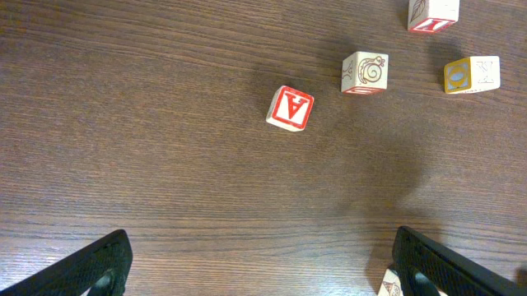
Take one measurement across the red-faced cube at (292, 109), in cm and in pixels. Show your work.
Physical size ≈ 3.3 cm
Edge pixels: (271, 102), (308, 115)
Size in the image = sqrt((308 - 271)^2 + (115 - 102)^2) = 39 px
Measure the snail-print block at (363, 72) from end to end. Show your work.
Physical size ≈ 3.8 cm
Edge pixels: (343, 71), (387, 74)
Size in the image = sqrt((387 - 343)^2 + (74 - 71)^2) = 44 px
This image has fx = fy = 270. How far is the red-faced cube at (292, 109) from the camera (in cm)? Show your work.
Depth = focal length * physical size / size in the image = 270 * 3.3 / 39 = 22.8 cm
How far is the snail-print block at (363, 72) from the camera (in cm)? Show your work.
Depth = focal length * physical size / size in the image = 270 * 3.8 / 44 = 23.3 cm
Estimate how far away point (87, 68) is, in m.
0.23
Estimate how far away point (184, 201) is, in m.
0.24
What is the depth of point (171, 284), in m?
0.24
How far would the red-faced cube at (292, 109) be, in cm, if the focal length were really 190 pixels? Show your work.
Depth = focal length * physical size / size in the image = 190 * 3.3 / 39 = 16.1 cm
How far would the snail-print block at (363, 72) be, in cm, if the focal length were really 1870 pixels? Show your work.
Depth = focal length * physical size / size in the image = 1870 * 3.8 / 44 = 161.5 cm
